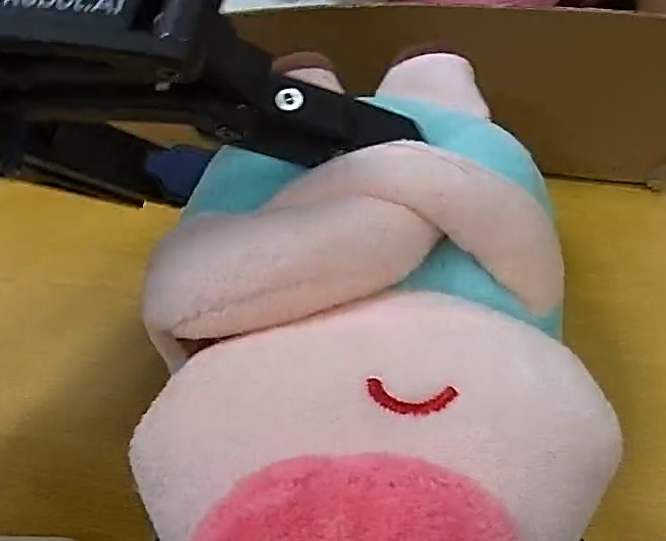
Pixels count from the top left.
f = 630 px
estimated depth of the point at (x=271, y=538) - 80 millimeters.
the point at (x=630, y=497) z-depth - 161 millimeters.
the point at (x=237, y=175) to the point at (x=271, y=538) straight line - 92 millimeters.
